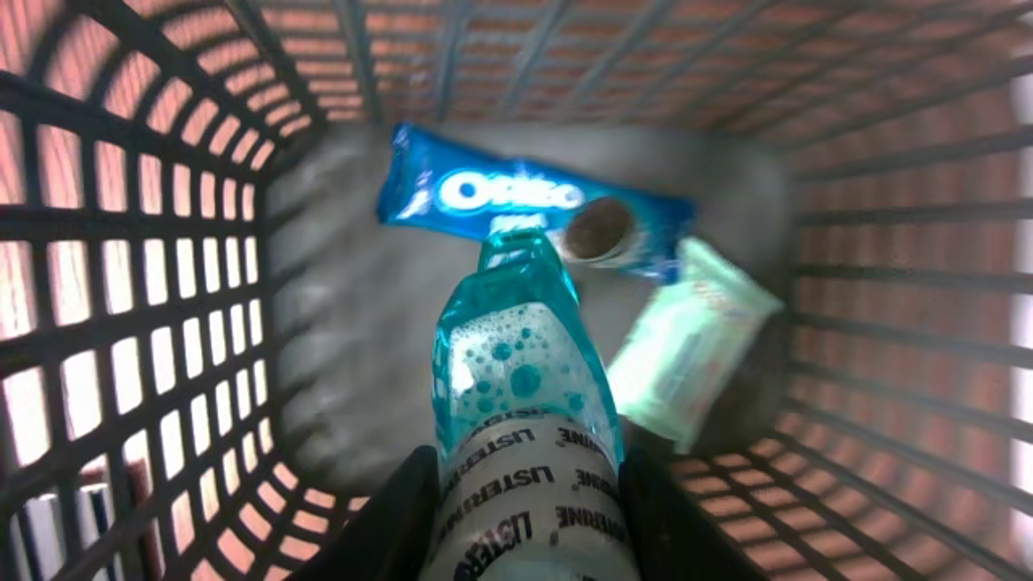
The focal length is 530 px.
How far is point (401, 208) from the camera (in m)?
0.312
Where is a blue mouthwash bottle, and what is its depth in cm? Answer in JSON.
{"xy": [518, 362], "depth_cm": 10.1}
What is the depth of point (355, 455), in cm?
34.0
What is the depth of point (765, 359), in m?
0.384
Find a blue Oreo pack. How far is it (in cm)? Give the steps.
Position in the image: (472, 194)
Edge pixels: (391, 172), (677, 238)
Size in pixels = sqrt((677 - 391)^2 + (238 - 172)^2) = 294 px
Actual size ≈ 18.7 cm
Distance = focal length * actual size / size in pixels = 530 * 18.7 / 294 = 33.7 cm
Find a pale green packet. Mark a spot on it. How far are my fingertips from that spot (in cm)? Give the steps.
Where the fingertips would meet: pixel (516, 477), depth ≈ 9.5 cm
Pale green packet: pixel (701, 320), depth ≈ 35.5 cm
Ahead = object depth - fingertip depth = 35.5 - 9.5 = 26.0 cm
Right of the fingertips ≈ 12.3 cm
Down from the fingertips ≈ -1.4 cm
Straight-line distance = sqrt(ahead^2 + right^2 + down^2) = sqrt(26.0^2 + 12.3^2 + (-1.4)^2) = 28.8 cm
